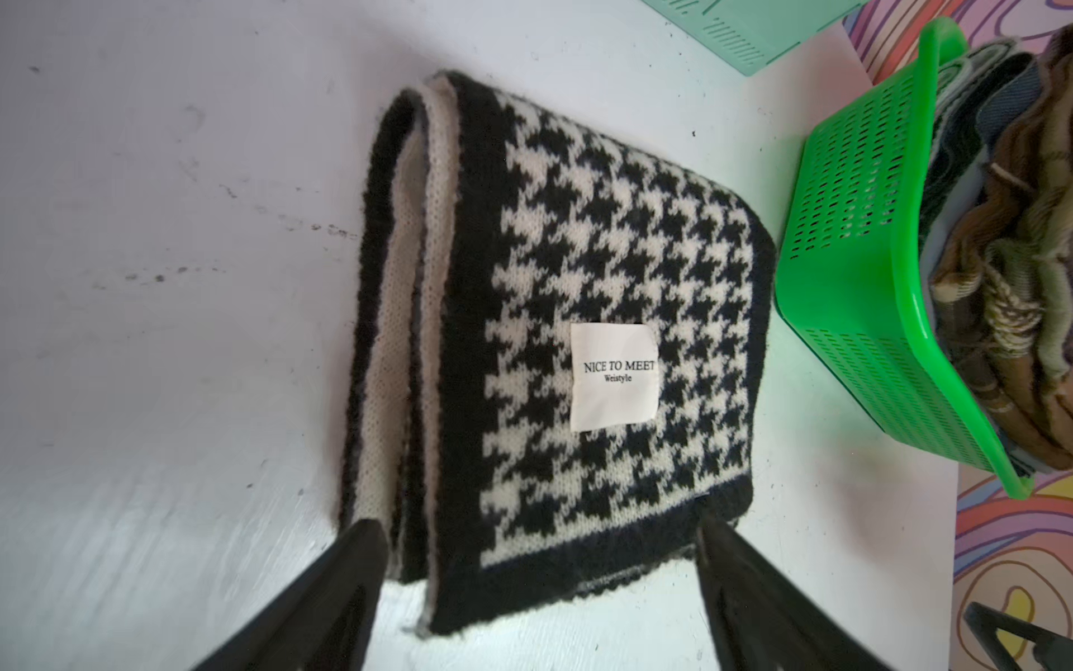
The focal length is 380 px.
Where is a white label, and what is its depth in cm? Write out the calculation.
Pixel: (612, 350)
Edges: (615, 324), (615, 424)
Apparent size = 424 - 324 = 100 px
Real size ≈ 4.4 cm
Depth = focal length × real size / apparent size = 380 × 4.4 / 100 = 16.7 cm
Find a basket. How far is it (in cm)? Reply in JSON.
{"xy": [847, 275], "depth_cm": 25.5}
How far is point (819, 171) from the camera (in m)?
0.311
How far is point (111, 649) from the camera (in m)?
0.113
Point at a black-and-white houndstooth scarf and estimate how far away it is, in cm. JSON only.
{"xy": [531, 227], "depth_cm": 14.5}
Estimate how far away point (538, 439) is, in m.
0.151
